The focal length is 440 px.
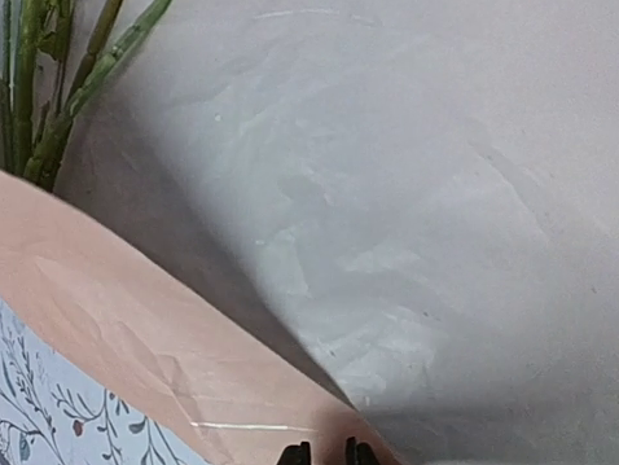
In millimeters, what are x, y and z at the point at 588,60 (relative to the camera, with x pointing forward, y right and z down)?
(68, 53, -33)

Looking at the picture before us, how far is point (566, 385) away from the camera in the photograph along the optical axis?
7.1cm

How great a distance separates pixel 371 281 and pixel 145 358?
0.254 feet

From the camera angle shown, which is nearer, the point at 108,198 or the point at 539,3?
the point at 539,3

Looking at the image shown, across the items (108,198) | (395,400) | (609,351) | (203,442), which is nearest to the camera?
(609,351)

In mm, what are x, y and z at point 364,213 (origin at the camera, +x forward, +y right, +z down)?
(93, 12, -4)

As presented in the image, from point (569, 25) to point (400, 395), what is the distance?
0.276ft

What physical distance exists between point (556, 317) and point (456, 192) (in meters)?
0.031

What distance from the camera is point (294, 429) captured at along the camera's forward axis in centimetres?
10.3

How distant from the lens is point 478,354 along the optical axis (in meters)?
0.081

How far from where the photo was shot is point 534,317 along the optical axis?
75mm

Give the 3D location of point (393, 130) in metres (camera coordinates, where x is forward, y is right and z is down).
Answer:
(0.090, 0.017, -0.021)

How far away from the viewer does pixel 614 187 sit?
2.64 inches

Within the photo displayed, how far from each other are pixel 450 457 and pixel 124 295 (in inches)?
4.08

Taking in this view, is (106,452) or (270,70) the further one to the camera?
(106,452)

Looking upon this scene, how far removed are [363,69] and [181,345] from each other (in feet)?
0.288

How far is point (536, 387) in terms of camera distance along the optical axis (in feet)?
0.244

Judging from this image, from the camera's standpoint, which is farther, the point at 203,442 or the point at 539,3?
the point at 203,442

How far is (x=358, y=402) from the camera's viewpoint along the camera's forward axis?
9.5 cm

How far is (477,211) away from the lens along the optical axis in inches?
3.19

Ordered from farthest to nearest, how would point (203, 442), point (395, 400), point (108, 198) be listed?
1. point (108, 198)
2. point (203, 442)
3. point (395, 400)

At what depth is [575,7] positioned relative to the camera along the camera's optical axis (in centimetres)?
6.8

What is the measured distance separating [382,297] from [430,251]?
14mm
